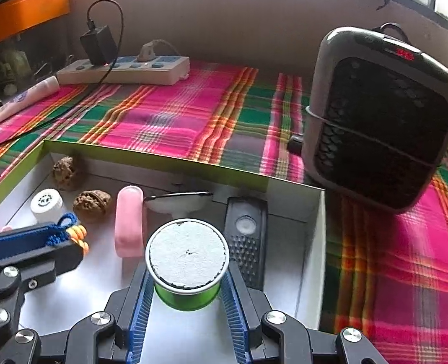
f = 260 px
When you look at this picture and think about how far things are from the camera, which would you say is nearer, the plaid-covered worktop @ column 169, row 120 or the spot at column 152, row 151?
The spot at column 152, row 151.
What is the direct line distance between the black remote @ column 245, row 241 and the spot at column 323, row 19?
0.440 m.
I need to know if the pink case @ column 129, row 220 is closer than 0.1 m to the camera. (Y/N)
N.
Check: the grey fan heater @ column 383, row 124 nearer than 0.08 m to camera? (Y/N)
N.
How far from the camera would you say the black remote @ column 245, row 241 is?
0.144 m.
